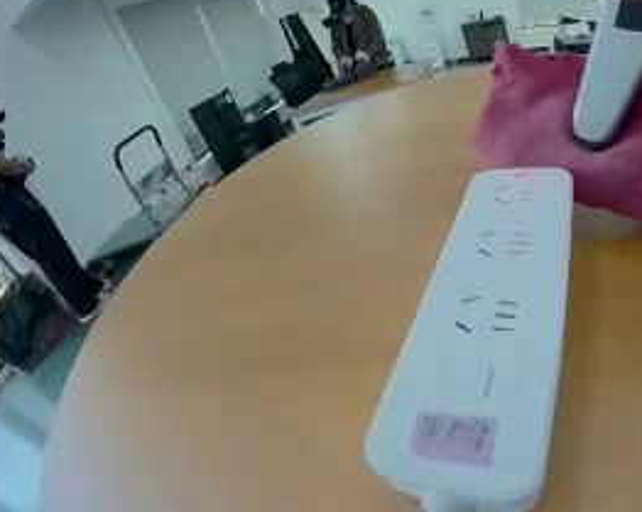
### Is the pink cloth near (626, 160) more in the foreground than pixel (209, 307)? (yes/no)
Yes

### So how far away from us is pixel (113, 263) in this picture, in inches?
About 126.5 inches.

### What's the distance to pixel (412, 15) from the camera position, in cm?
Approximately 515.8 centimeters.

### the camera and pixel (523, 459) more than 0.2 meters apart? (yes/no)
No

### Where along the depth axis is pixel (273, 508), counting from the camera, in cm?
13.1 centimeters from the camera.

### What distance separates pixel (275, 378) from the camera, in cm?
It's 19.2 centimeters away.

